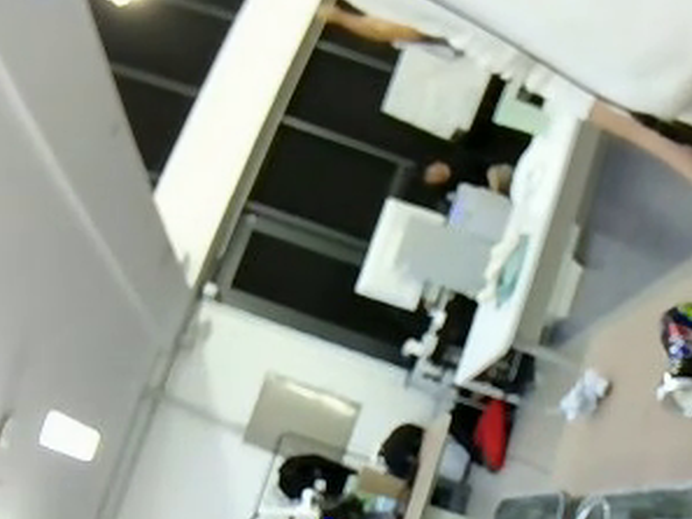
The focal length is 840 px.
### What's the depth to the point at <182, 75> (m)? Number only.
7.11

### Please give distance of the point at <222, 38> from the point at <113, 485>. [m] Number only.
3.83

### Range to the point at <222, 38> (m)? Number only.
7.25

